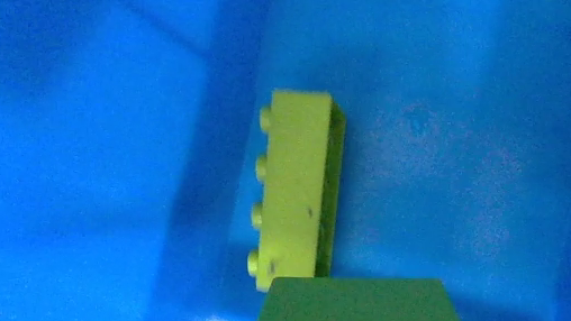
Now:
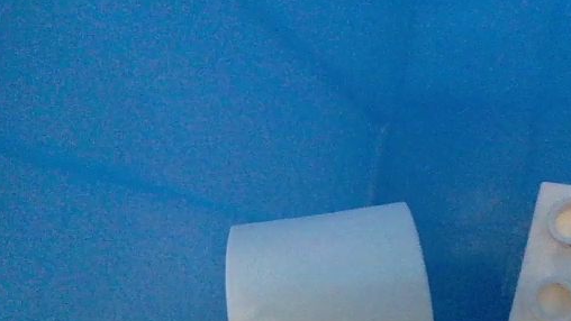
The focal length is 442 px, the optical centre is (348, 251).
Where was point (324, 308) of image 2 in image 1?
out of view
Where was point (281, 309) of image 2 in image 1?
out of view
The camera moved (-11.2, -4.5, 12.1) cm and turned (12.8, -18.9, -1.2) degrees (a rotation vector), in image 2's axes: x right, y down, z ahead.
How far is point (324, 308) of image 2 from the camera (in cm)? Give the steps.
Match in image 1: out of view, so can't triangulate
Depth by eye ≈ 7.5 cm
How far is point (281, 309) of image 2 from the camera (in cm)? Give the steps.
Match in image 1: out of view, so can't triangulate
Depth by eye ≈ 7.5 cm
